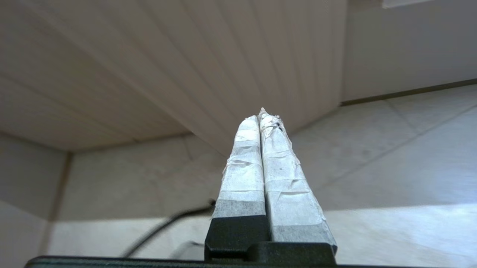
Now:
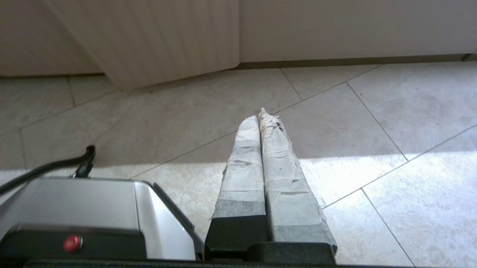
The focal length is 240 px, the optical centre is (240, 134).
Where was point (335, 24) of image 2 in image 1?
[461, 50]
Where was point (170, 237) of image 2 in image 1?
out of view
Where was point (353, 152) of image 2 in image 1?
out of view
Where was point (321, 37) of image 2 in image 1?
[440, 65]
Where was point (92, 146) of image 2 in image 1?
[211, 198]
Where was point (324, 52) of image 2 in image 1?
[444, 78]
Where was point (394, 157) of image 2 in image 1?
out of view
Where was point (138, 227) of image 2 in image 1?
out of view
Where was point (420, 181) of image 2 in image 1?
out of view
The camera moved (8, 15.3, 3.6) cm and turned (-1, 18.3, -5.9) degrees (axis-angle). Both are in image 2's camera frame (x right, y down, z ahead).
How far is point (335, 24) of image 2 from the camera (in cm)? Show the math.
In image 1: (461, 50)
Lens distortion: small
With the camera's turn undone = (461, 50) rotated by (1, -18.3, 5.9) degrees = (355, 78)
Disparity in y = 78 - 24 = 54 px
Pixels from centre = 78 - 134 = -56 px
Depth = (focal length · move down - pixels from centre · move ahead) / disparity = (240 · 15.3 - (-56) · 3.6) / 54 = (3672 - (-201.6)) / 54 = 3873.6 / 54 = 71.7 cm
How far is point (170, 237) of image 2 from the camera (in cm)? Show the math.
In image 1: out of view, so can't triangulate
Depth by eye ≈ 46.6 cm
